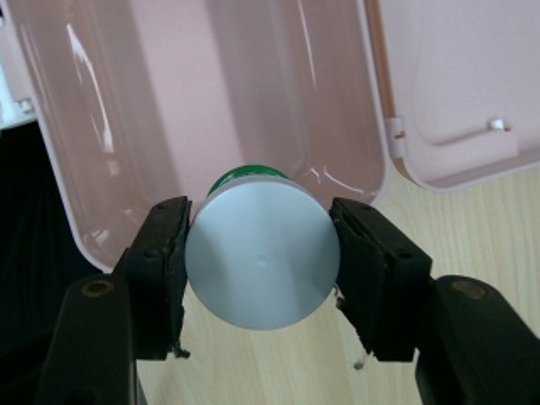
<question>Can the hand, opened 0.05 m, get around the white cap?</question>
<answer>yep</answer>
